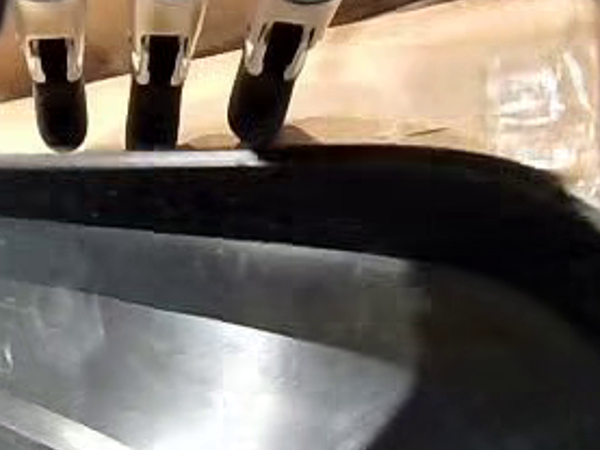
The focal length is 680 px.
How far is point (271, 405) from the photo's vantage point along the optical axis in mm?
171

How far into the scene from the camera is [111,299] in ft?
0.60

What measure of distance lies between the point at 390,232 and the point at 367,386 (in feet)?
0.12

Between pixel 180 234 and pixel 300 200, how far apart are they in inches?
1.44

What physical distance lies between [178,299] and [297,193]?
43 millimetres

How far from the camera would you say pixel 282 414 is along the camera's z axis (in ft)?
0.56

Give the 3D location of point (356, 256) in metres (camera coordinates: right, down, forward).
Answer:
(0.013, 0.008, 0.177)

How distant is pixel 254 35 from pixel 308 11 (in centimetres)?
1.6

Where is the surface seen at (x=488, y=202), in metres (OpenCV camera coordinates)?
(0.038, -0.005, 0.161)

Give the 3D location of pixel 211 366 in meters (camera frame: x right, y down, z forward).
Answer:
(-0.023, 0.037, 0.177)

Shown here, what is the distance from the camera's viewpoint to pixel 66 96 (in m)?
0.16

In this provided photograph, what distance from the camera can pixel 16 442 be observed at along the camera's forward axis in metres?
0.17

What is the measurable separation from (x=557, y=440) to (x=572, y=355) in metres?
0.02

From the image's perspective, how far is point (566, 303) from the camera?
0.519 feet

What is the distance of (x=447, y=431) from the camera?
0.16 metres

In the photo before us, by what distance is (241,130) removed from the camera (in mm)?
173

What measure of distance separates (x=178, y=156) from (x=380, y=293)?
6.1 centimetres

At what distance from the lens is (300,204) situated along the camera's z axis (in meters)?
0.17
